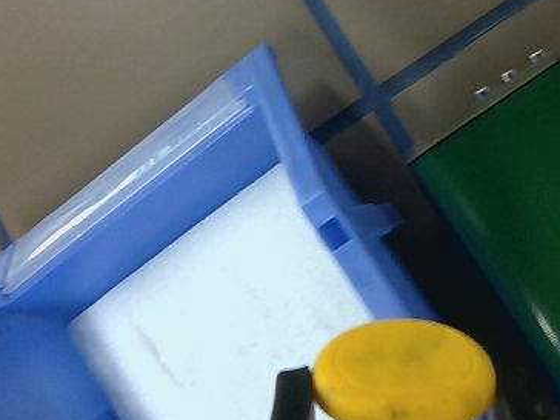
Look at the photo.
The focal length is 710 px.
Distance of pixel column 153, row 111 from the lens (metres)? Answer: Approx. 0.426 metres.
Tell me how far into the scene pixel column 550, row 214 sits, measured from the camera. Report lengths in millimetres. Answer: Approx. 295 millimetres.
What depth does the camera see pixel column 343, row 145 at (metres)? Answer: Approx. 0.392 metres.
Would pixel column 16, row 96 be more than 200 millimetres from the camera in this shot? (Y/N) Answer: Y.
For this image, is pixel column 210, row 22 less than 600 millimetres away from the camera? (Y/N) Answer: Y.
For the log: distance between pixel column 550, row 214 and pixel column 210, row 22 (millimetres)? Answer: Approx. 226 millimetres.
